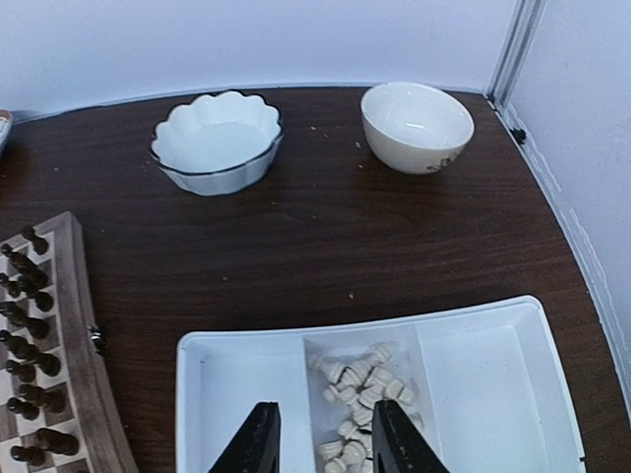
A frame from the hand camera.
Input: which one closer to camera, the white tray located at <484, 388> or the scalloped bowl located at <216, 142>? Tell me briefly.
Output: Should be the white tray.
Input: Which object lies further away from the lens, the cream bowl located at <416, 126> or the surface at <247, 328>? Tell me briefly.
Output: Probably the cream bowl located at <416, 126>.
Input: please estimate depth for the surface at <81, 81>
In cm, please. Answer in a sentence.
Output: I'd estimate 44.1 centimetres.
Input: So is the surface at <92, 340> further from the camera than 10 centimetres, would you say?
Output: Yes
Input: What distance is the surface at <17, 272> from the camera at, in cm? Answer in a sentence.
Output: It's about 25.9 centimetres away.
